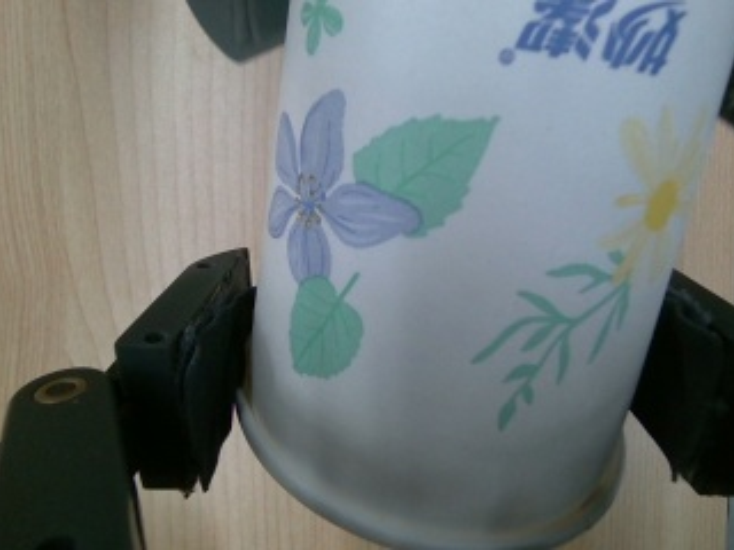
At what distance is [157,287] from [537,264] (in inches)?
6.57

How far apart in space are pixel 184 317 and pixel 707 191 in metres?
0.20

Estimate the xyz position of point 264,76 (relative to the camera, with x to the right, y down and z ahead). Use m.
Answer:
(-0.037, -0.072, 0.182)

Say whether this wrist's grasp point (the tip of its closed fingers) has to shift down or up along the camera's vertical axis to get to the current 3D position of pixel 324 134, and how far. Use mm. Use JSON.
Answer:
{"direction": "up", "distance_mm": 16}

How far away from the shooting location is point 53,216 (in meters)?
0.18

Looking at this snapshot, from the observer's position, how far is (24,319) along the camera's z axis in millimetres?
185

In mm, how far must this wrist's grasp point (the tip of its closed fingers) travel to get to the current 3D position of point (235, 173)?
101

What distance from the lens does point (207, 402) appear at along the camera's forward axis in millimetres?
71

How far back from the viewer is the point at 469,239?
0.05m

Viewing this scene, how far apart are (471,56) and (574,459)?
4.6 centimetres

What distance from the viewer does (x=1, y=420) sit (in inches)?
7.33

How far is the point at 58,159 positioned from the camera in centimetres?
18.2

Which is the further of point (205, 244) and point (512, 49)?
point (205, 244)

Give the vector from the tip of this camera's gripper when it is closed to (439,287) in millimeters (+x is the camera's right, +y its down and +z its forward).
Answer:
(-4, -1, -63)

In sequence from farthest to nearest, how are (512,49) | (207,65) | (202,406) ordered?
(207,65) > (202,406) > (512,49)

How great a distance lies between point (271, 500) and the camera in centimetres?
19.1

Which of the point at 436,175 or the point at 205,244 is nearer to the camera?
the point at 436,175

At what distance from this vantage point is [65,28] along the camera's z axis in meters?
0.18

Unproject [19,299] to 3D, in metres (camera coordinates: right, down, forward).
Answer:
(-0.129, 0.009, 0.184)

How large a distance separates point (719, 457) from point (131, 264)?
182mm

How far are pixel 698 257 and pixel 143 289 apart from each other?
0.692 ft

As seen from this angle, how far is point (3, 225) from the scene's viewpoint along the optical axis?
0.18 metres

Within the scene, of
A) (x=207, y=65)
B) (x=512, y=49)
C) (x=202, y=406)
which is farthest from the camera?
(x=207, y=65)

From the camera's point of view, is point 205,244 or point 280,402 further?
point 205,244

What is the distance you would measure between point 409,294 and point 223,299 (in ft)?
0.13

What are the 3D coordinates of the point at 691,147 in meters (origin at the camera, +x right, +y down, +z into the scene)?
(0.033, -0.013, 0.049)

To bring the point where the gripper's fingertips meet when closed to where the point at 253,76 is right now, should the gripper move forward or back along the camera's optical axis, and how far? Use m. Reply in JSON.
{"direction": "forward", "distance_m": 0.070}
